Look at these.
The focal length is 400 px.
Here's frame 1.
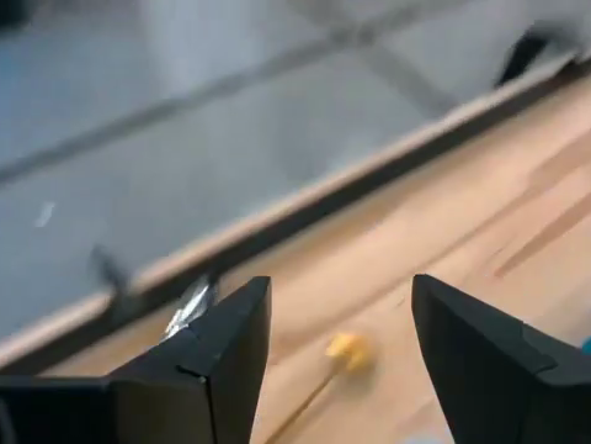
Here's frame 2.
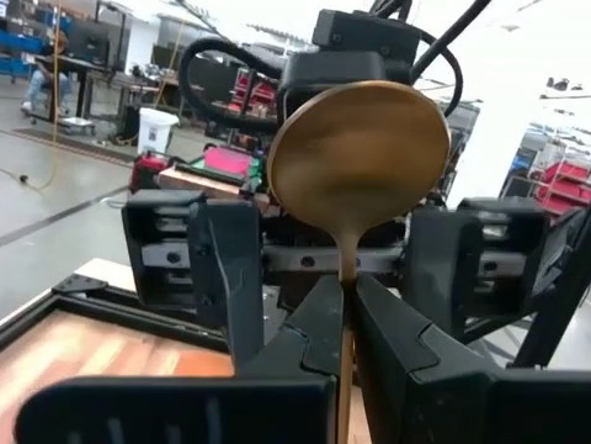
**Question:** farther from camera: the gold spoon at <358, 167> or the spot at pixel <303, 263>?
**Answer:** The spot at pixel <303, 263>.

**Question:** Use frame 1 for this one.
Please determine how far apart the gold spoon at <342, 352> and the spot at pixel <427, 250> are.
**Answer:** Approximately 13.0 cm.

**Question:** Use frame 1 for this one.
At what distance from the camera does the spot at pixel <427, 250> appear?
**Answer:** Approximately 37.6 cm.

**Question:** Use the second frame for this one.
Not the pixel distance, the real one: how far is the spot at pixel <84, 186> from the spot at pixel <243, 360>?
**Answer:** Approximately 419.3 cm.

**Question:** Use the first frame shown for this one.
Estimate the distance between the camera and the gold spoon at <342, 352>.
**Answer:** Approximately 31.7 cm.

